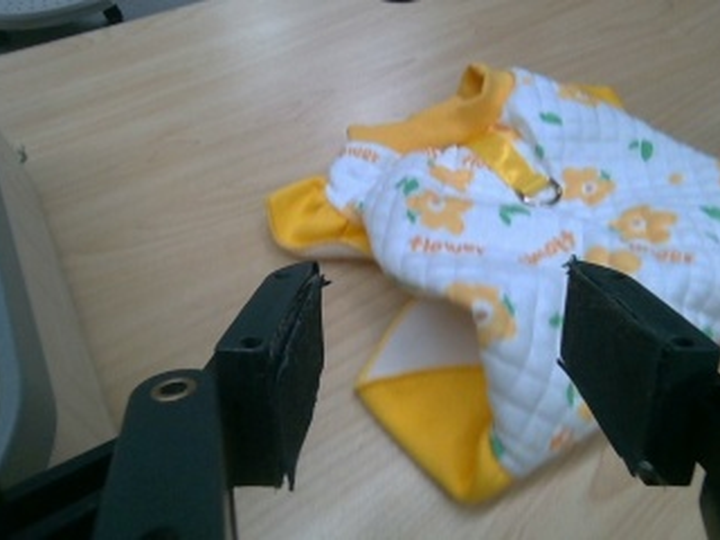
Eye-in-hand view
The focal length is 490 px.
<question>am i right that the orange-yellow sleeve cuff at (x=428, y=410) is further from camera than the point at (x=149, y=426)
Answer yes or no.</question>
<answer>yes</answer>
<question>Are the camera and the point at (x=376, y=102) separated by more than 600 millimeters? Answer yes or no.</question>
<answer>no</answer>
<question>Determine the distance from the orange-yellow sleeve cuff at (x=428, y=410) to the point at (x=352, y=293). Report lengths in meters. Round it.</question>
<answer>Best guess: 0.07 meters.</answer>
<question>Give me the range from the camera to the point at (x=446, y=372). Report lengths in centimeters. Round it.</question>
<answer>I'd estimate 20 centimeters.</answer>
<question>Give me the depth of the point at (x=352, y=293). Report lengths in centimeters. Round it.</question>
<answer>It's 24 centimeters away.</answer>
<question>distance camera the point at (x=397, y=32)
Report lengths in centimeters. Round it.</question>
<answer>Roughly 39 centimeters.</answer>
